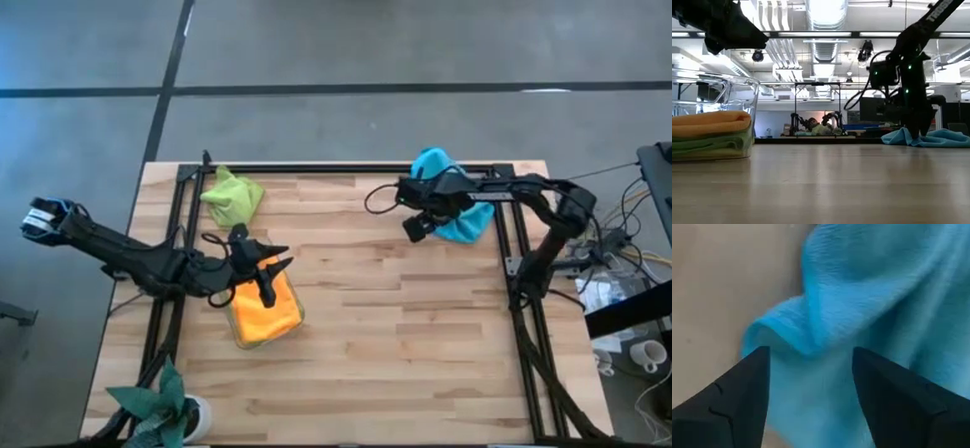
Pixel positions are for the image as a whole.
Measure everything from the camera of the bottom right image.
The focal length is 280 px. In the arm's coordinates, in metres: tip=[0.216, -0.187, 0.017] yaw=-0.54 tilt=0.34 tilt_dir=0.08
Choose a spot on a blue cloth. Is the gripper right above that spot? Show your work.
Blue cloth: pixel (904, 287)
Spot straight below the gripper: (813, 353)
Error right in the image ≈ 0.036 m
Error up in the image ≈ 0.028 m
Image right, in the arm's axes = (cos(yaw), sin(yaw)) = (cos(-0.54), sin(-0.54)) = (0.858, -0.514)
Image up, in the arm's axes = (-sin(yaw), cos(yaw)) = (0.514, 0.858)
Move = error right × image right + error up × image up = 0.036 × (0.858, -0.514) + 0.028 × (0.514, 0.858) = (0.045, 0.006) m
Target = tip + move = (0.216, -0.187) + (0.045, 0.006) = (0.261, -0.181) m
Length of the move = √(0.045² + 0.006²) = 0.045 m
Lined up (within 0.02 m)? 0.045 ≥ 0.02, so no
